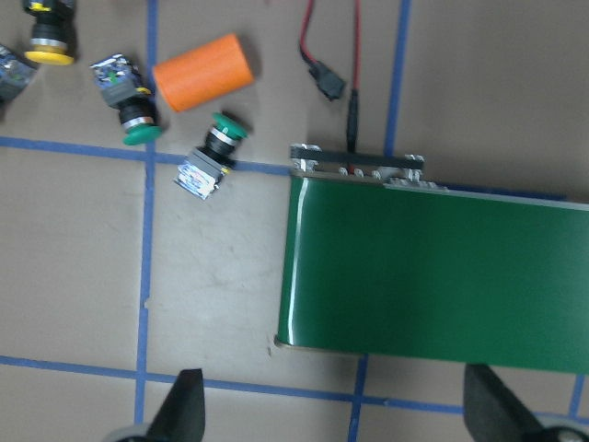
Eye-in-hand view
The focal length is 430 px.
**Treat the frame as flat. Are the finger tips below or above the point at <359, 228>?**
below

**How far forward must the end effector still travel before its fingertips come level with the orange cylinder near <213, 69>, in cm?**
~23.6 centimeters

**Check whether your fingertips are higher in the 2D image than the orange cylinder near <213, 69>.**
no

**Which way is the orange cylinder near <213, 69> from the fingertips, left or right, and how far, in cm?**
8.7 centimeters to the left

